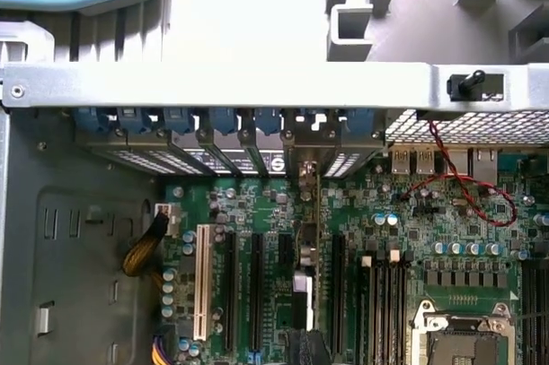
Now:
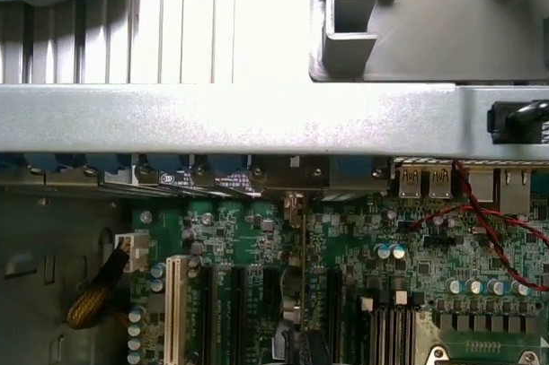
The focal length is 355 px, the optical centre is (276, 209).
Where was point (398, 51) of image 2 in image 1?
[390, 55]
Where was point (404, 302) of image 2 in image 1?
[397, 259]
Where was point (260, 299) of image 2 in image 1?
[275, 262]
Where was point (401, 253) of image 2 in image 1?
[394, 220]
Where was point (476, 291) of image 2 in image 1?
[456, 251]
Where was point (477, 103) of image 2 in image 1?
[439, 75]
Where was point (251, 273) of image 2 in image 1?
[267, 239]
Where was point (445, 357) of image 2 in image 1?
[431, 309]
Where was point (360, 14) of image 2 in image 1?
[359, 24]
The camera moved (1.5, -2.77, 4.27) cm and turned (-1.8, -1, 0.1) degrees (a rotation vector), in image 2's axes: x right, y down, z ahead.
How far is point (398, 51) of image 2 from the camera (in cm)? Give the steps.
Match in image 1: (390, 55)
Lens distortion: small
Corrected for the turn = (390, 55) rotated by (1.8, 1, -0.1) degrees = (398, 40)
Shift in y = 40 - 51 = -11 px
Pixels from centre = 40 - 209 = -169 px
Depth = (focal length * move down - pixels from centre * move ahead) / shift = (355 * (-2.77) - (-169) * 4.27) / (-11) = (-983.35 - (-721.63)) / (-11) = -261.72 / (-11) = 23.8 cm
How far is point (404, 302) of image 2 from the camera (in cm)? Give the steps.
Match in image 1: (397, 259)
Lens distortion: small
Corrected for the turn = (397, 259) rotated by (1.8, 1, -0.1) degrees = (404, 248)
Shift in y = 248 - 302 = -54 px
Pixels from centre = 248 - 209 = 39 px
Depth = (focal length * move down - pixels from centre * move ahead) / shift = (355 * (-2.77) - 39 * 4.27) / (-54) = (-983.35 - 166.53) / (-54) = -1149.88 / (-54) = 21.3 cm
